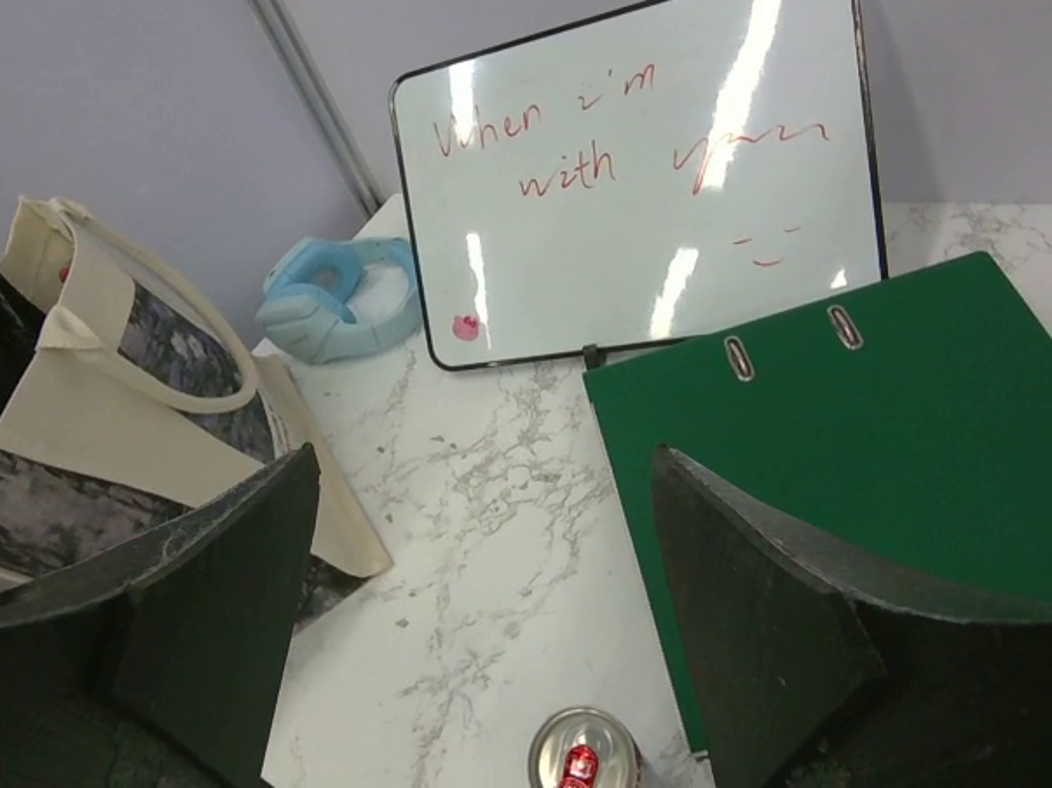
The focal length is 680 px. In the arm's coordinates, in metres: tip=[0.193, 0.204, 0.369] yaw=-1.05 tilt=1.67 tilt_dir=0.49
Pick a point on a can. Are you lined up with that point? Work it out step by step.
Can: at (585, 748)
Going straight down, the gripper lands: below the image
Error right in the image ~ -0.032 m
Error up in the image ~ 0.012 m
Image right, in the arm's axes = (cos(yaw), sin(yaw)) = (cos(-1.05), sin(-1.05)) = (0.498, -0.867)
Image up, in the arm's axes = (-sin(yaw), cos(yaw)) = (0.867, 0.498)
Move = error right * image right + error up * image up = -0.032 * (0.498, -0.867) + 0.012 * (0.867, 0.498) = (-0.006, 0.034) m
New position = tip + move = (0.193, 0.204) + (-0.006, 0.034) = (0.187, 0.238) m
Length of the move = sqrt((-0.006)**2 + 0.034**2) = 0.035 m
Lined up (within 0.02 m)? 0.035 >= 0.02, so no
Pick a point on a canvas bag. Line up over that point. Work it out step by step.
Canvas bag: at (142, 394)
Going straight down, the gripper lands: below the image
Error right in the image ~ -0.289 m
Error up in the image ~ 0.227 m
Image right, in the arm's axes = (cos(yaw), sin(yaw)) = (cos(-1.05), sin(-1.05)) = (0.498, -0.867)
Image up, in the arm's axes = (-sin(yaw), cos(yaw)) = (0.867, 0.498)
Move = error right * image right + error up * image up = -0.289 * (0.498, -0.867) + 0.227 * (0.867, 0.498) = (0.053, 0.364) m
New position = tip + move = (0.193, 0.204) + (0.053, 0.364) = (0.246, 0.568) m
Length of the move = sqrt(0.053**2 + 0.364**2) = 0.368 m
Lined up already (within 0.02 m)? 0.368 >= 0.02, so no
